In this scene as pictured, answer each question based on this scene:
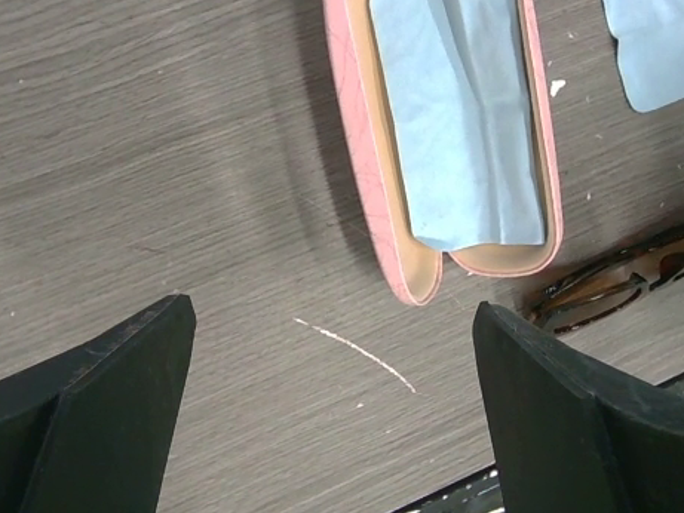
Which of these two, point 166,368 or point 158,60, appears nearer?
point 166,368

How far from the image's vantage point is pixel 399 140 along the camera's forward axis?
277 mm

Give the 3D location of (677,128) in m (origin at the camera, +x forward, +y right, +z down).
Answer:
(0.326, 0.190, -0.073)

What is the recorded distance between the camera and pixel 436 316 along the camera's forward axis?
0.311 meters

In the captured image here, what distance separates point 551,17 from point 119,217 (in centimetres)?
23.8

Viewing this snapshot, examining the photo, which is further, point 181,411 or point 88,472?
point 181,411

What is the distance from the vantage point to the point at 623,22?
0.307 m

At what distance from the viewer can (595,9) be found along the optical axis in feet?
0.991

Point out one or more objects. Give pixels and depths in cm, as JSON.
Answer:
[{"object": "pink oval case", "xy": [347, 107], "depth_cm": 23.2}, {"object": "light-blue cloth", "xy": [459, 107], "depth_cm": 27.9}]

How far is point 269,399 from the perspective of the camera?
0.297m

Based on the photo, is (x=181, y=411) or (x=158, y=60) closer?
(x=158, y=60)

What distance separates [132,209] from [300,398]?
12.5cm

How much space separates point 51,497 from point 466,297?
259mm

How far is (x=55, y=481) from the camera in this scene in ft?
0.256

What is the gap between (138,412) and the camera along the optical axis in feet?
0.361

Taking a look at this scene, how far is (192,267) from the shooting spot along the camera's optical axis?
0.277 metres

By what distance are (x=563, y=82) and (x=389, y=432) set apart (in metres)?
0.209

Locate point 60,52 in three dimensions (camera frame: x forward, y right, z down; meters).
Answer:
(0.248, -0.122, -0.088)
